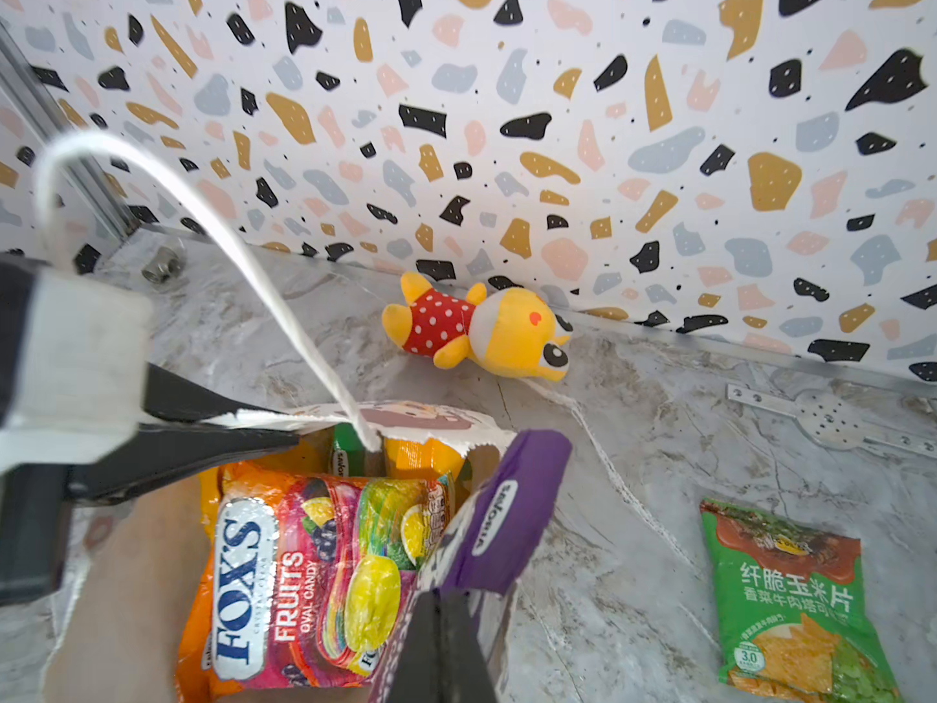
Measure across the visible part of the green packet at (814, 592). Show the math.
Actual span ≈ 13.8 cm
Endpoints: (787, 699), (830, 533)
Span in pixels = √((830 - 787)² + (699 - 533)²) = 171 px
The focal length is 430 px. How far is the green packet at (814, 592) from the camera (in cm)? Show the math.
Depth = focal length × actual span / span in pixels = 430 × 13.8 / 171 = 34.7 cm
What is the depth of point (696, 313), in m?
0.539
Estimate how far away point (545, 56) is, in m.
0.384
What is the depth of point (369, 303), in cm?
58.7
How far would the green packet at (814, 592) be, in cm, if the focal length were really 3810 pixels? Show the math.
Depth = focal length × actual span / span in pixels = 3810 × 13.8 / 171 = 307.5 cm
